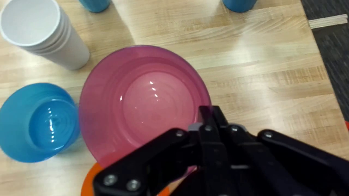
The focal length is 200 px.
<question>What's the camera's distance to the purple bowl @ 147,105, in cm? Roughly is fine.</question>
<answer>21 cm</answer>
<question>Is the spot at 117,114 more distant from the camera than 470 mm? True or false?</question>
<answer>false</answer>
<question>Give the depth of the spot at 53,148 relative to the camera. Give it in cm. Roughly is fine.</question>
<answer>33 cm</answer>
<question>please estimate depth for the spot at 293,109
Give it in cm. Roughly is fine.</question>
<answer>34 cm</answer>
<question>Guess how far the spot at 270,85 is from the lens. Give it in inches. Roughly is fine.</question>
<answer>14 in</answer>
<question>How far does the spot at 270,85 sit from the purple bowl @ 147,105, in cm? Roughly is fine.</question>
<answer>25 cm</answer>
